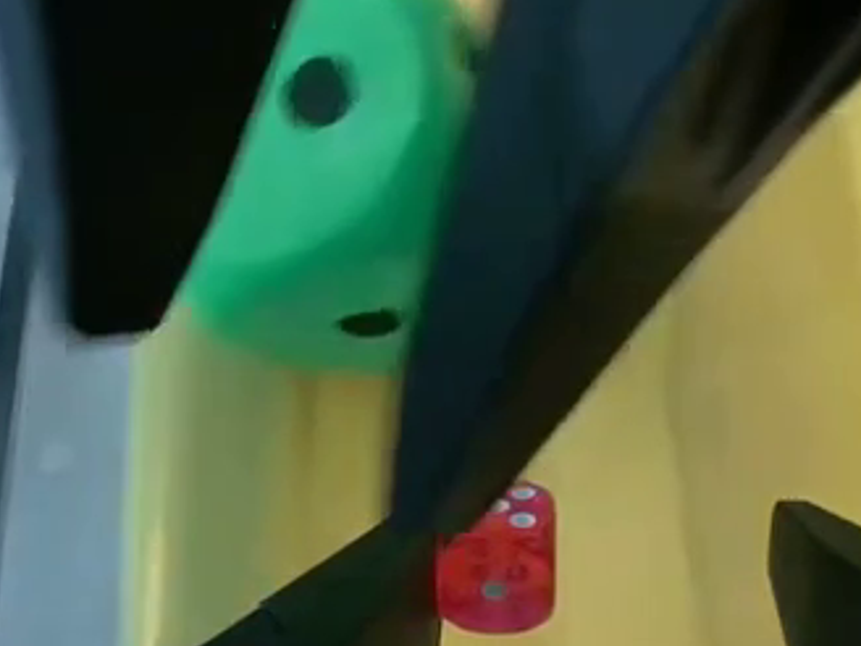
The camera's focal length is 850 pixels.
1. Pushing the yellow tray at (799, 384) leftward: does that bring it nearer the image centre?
yes
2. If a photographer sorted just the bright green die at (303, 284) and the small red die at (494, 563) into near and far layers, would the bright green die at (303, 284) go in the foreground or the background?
the background
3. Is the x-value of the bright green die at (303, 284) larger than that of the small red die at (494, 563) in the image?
no
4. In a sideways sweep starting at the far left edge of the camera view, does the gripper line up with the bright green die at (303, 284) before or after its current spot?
before
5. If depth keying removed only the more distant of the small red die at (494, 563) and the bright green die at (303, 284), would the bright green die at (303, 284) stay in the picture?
no
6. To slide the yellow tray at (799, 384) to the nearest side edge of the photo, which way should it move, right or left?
right
